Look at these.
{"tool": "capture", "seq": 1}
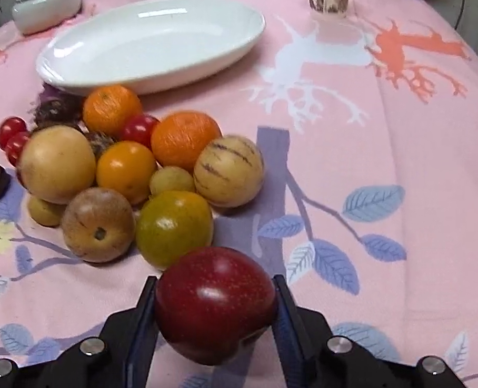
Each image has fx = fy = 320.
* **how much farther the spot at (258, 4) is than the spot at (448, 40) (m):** 0.079
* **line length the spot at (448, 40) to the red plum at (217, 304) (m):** 0.466
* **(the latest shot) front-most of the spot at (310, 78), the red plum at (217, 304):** red plum at (217, 304)
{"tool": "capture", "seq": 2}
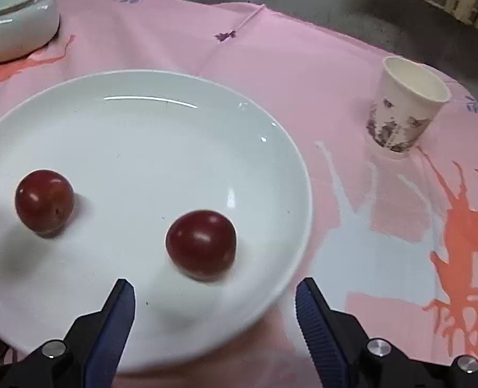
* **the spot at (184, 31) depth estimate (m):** 0.393
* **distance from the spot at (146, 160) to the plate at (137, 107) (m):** 0.063
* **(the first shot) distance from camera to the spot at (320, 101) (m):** 0.257
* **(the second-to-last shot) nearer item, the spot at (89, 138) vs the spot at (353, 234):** spot at (353, 234)
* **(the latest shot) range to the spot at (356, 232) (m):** 0.233
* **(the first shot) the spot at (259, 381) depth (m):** 0.128
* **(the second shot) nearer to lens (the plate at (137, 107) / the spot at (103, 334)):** spot at (103, 334)
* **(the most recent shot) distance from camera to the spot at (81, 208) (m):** 0.208
